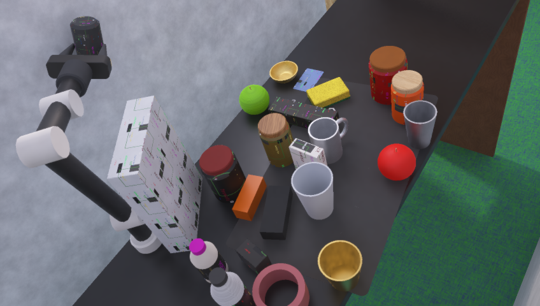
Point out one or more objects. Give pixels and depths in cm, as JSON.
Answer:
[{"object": "jar", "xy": [405, 92], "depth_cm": 100.3}]

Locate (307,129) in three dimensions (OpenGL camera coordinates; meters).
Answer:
(0.094, 0.060, -1.150)

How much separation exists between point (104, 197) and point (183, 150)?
228 mm

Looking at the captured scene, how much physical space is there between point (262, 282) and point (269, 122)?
0.349 metres

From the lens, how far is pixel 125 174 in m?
0.792

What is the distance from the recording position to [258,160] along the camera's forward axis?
3.679 ft

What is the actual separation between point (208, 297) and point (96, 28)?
2.039ft

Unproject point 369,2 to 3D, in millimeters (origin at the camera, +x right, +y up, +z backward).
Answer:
(309, 468, -1421)

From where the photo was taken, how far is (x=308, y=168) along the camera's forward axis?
0.948 meters

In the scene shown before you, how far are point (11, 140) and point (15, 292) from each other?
40.7cm

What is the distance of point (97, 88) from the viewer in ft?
3.747

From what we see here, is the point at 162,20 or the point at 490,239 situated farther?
the point at 490,239

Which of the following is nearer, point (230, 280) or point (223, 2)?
point (230, 280)

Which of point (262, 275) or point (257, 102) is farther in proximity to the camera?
point (257, 102)

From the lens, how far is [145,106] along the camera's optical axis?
89.6cm

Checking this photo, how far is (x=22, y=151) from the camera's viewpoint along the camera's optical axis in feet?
2.274

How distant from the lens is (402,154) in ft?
3.108

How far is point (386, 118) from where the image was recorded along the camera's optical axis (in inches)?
43.80
